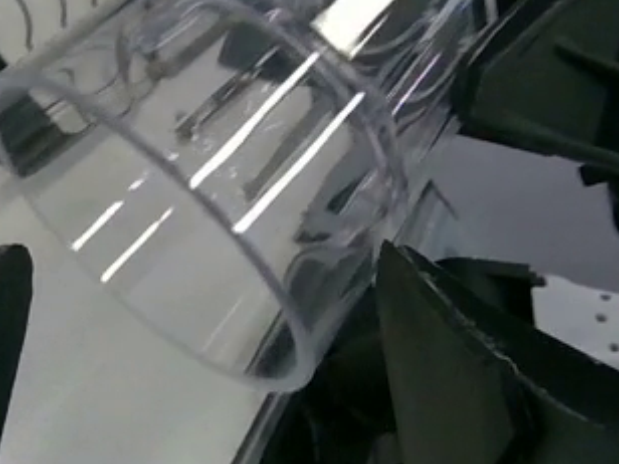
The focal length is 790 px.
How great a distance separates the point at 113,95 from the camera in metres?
0.128

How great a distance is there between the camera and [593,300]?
1.546 ft

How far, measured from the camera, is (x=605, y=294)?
0.476 metres

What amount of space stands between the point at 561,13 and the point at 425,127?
0.050 meters

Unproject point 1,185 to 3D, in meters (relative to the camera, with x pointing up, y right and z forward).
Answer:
(0.025, -0.167, 0.411)

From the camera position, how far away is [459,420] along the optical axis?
0.328ft

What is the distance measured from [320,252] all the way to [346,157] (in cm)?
1.8

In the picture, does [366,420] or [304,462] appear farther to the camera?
[366,420]

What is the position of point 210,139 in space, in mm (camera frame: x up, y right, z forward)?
(16, -17, 130)

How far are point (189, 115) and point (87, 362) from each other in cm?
31.4

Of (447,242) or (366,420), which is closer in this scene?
(366,420)

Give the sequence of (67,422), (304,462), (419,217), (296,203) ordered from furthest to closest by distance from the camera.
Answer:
1. (419,217)
2. (304,462)
3. (67,422)
4. (296,203)

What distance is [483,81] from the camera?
0.552ft

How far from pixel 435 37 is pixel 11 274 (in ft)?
0.315

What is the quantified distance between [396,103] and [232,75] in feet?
0.118

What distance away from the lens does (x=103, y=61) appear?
13.2 cm

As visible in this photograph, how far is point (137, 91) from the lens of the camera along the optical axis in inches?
5.11

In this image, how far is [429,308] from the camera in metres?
0.118

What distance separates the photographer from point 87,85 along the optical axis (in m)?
0.129

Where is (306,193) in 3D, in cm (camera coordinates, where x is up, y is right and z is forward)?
(0.7, -0.1, 14.1)

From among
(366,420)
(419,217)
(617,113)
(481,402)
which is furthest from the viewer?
(419,217)

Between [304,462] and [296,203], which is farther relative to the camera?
[304,462]

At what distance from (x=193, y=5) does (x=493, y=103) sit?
7.2 cm
